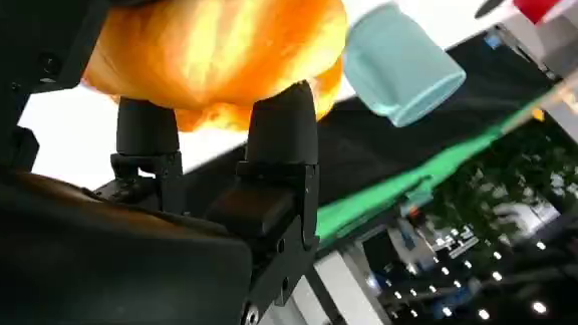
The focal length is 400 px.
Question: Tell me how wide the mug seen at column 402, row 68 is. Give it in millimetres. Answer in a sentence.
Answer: The mug seen at column 402, row 68 has a width of 84 millimetres.

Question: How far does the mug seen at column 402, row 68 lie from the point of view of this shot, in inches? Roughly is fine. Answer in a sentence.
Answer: The distance between the lens and the mug seen at column 402, row 68 is 14 inches.

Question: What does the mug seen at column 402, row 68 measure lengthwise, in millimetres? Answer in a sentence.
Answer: From one end to the other, the mug seen at column 402, row 68 is roughly 118 millimetres.

